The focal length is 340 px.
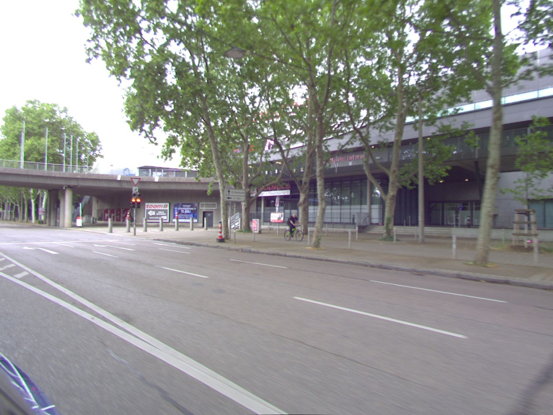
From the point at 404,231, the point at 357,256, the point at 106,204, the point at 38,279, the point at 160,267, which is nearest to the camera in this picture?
the point at 38,279

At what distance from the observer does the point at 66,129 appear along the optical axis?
5934 cm

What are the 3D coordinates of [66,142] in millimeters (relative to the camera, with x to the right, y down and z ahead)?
(-35688, -10835, 60727)

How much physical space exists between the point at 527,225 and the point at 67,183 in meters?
47.2

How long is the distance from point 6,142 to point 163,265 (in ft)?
230

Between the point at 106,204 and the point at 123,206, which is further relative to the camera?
the point at 106,204

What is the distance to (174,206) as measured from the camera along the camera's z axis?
48.9 metres

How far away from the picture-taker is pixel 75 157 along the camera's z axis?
202ft

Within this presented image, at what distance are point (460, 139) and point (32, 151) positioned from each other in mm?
58748

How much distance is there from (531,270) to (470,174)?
66.3 ft

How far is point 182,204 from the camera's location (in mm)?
48805

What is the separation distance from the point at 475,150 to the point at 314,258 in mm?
15889

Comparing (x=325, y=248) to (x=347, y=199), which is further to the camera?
(x=347, y=199)

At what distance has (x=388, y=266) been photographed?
466 inches

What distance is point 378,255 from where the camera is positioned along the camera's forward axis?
50.0 ft

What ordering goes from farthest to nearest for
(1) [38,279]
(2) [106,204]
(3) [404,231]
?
(2) [106,204], (3) [404,231], (1) [38,279]

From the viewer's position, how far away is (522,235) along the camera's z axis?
1580cm

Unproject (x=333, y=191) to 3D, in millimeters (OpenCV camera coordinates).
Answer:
(6255, -1759, 37673)

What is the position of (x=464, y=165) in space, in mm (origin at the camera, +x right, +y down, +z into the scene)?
(14179, -3052, 25337)

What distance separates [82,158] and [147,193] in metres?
23.0

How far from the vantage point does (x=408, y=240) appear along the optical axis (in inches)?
969

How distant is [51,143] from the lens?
58.2 meters

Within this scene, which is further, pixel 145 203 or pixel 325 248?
pixel 145 203
